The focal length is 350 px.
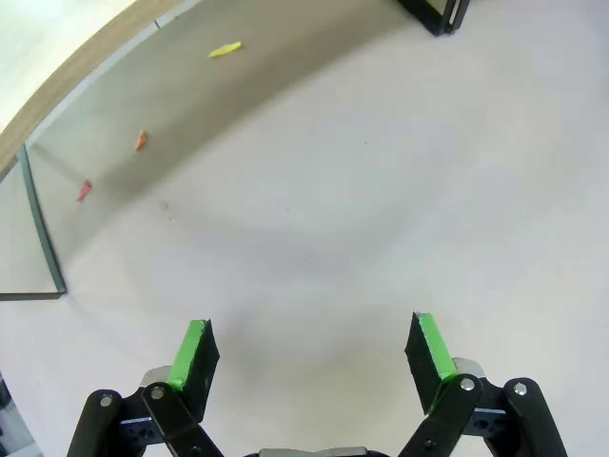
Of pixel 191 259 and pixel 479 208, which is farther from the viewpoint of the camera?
pixel 191 259

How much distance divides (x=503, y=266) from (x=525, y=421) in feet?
0.574

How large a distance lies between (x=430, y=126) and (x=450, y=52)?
7.4 cm

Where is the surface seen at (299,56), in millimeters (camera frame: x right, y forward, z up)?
(-4, 257, 145)

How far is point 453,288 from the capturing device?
8.94 inches

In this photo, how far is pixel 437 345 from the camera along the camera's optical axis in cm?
11.2

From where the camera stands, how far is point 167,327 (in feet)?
0.829

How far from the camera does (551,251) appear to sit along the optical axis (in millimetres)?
218

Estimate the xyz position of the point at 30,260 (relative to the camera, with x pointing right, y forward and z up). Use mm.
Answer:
(-286, 280, -28)

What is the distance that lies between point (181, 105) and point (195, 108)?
0.049 feet

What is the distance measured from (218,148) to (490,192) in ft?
0.690

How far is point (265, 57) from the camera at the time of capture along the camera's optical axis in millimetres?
261

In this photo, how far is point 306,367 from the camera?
0.774 ft

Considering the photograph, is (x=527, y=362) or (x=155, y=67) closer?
(x=527, y=362)

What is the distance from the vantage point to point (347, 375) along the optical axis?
0.232 meters

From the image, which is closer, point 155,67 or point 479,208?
point 479,208

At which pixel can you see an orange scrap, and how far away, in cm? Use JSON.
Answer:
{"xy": [141, 141], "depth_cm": 27.1}

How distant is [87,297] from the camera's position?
26.6 cm

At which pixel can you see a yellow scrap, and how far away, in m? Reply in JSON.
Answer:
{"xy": [225, 49], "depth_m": 0.267}

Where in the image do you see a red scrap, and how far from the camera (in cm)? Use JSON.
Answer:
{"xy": [85, 190], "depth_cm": 27.6}
